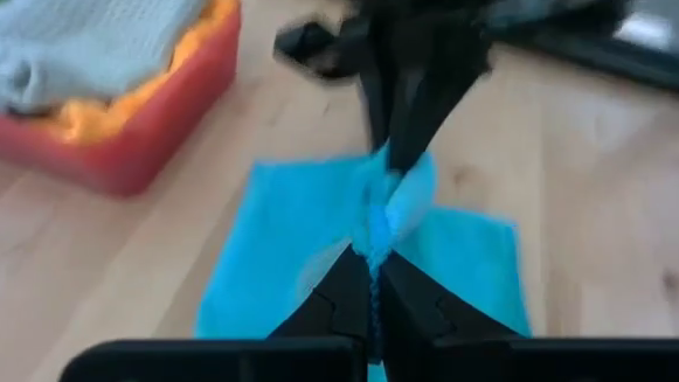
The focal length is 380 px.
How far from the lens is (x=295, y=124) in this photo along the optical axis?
1.080 feet

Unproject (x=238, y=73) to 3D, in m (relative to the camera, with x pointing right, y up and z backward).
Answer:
(-0.095, 0.112, -0.358)

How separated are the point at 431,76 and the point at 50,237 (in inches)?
9.98

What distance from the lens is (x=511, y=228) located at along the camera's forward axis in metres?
0.293

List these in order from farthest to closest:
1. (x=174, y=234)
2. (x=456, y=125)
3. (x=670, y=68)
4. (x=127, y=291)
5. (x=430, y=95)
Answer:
(x=670, y=68), (x=456, y=125), (x=174, y=234), (x=127, y=291), (x=430, y=95)

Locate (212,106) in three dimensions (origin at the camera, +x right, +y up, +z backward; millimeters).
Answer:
(-111, 73, -327)

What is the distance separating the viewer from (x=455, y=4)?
17.9 cm

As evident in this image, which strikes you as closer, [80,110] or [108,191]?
[80,110]

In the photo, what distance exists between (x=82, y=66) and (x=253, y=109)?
0.131 metres

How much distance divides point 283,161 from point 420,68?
152 millimetres

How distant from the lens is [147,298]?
227 mm

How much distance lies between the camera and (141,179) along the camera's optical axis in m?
0.261

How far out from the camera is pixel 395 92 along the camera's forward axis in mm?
189

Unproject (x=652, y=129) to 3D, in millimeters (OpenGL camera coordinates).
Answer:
(330, 65, -399)

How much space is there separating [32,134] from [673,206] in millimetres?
493

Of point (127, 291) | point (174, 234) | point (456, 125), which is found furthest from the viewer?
point (456, 125)

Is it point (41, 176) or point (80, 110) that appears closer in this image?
point (80, 110)

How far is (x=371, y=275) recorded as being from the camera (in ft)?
0.285

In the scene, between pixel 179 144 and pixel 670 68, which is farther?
pixel 670 68

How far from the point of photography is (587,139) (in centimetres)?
37.5

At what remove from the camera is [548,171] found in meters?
0.340

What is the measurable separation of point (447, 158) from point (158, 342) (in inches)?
12.57

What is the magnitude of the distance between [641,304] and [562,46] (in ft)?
1.009
